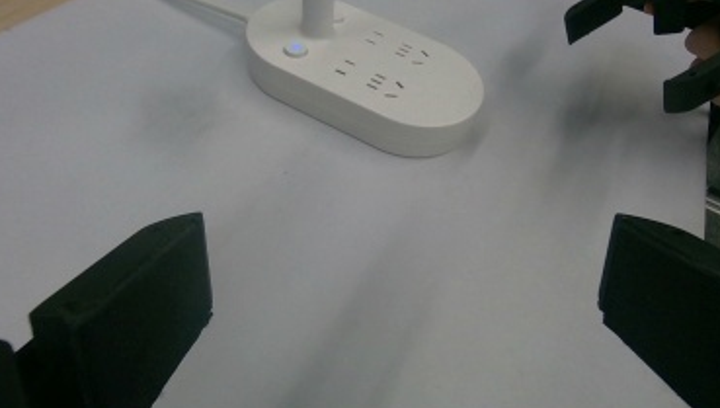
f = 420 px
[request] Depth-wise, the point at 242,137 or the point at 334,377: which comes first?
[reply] the point at 334,377
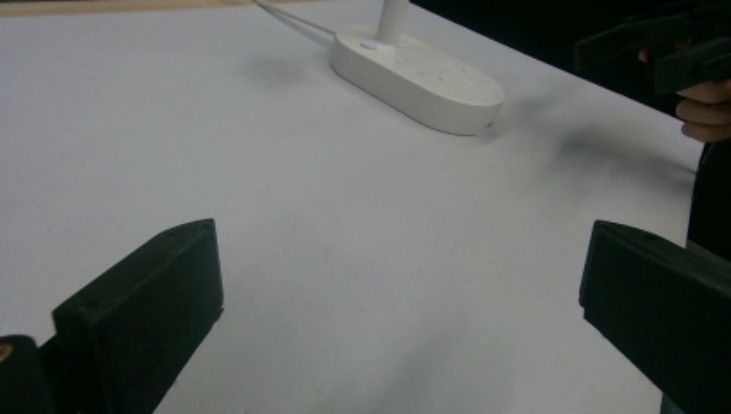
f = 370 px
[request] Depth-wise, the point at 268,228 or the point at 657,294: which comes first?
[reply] the point at 657,294
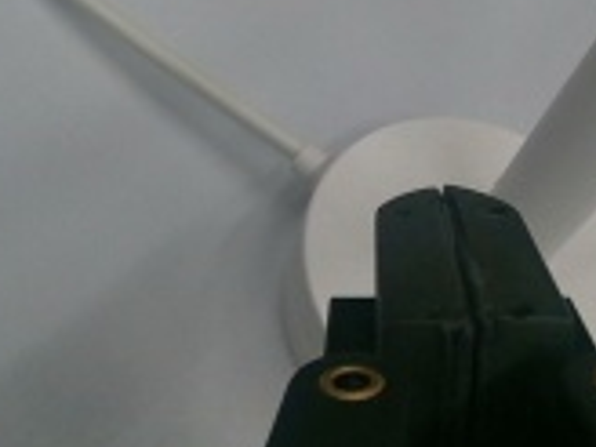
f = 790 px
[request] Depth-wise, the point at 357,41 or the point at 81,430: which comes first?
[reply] the point at 81,430
